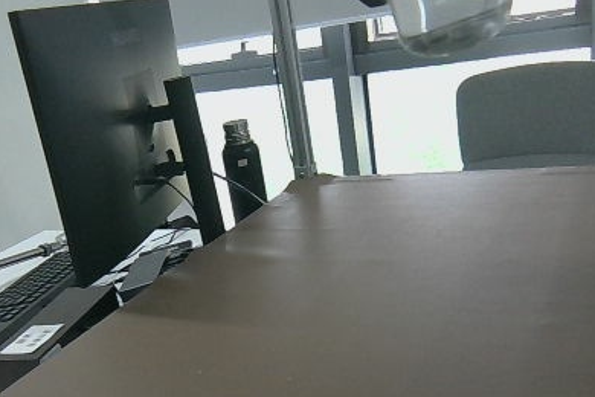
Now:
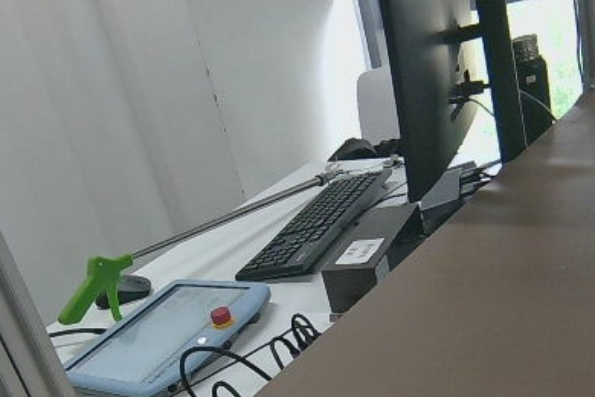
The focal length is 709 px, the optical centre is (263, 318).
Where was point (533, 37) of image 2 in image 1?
[244, 121]
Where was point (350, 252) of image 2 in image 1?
[21, 340]
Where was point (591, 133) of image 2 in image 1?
[285, 221]
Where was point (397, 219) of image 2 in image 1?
[82, 302]
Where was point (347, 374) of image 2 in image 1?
out of view
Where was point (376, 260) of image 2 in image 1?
[44, 350]
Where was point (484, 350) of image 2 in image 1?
out of view
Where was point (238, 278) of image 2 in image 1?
out of view
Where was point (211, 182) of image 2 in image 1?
out of view
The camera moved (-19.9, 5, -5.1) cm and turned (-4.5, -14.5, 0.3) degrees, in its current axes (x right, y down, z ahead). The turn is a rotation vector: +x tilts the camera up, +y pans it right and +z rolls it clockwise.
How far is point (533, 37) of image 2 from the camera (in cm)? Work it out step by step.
Match in image 1: (244, 121)
Lens distortion: small
Without the rotation = (244, 121) rotated by (4.5, 14.5, -0.3) degrees = (427, 53)
Parallax in x = 427 - 533 = -106 px
Pixels from centre = 427 - 263 = 164 px
Depth = (focal length * move right - pixels from centre * move ahead) / parallax = (709 * (-19.9) - 164 * (-5.1)) / (-106) = (-14109.1 - (-836.4)) / (-106) = -13272.7 / (-106) = 125.2 cm
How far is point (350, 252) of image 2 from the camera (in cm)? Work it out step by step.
Match in image 1: (21, 340)
Lens distortion: small
Without the rotation = (21, 340) rotated by (4.5, 14.5, -0.3) degrees = (209, 285)
Parallax in x = 209 - 350 = -141 px
Pixels from centre = 209 - 263 = -54 px
Depth = (focal length * move right - pixels from centre * move ahead) / parallax = (709 * (-19.9) - (-54) * (-5.1)) / (-141) = (-14109.1 - 275.4) / (-141) = -14384.5 / (-141) = 102.0 cm
